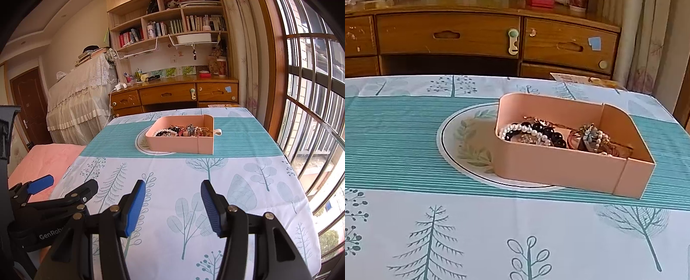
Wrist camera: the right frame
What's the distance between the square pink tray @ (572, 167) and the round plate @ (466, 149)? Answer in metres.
0.130 m.
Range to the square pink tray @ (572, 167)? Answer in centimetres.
32.2 cm.
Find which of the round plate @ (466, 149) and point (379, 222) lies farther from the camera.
The round plate @ (466, 149).
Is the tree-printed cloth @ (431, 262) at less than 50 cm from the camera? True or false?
True.
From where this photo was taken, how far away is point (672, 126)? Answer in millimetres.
533 mm.
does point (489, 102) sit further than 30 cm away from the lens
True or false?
True.
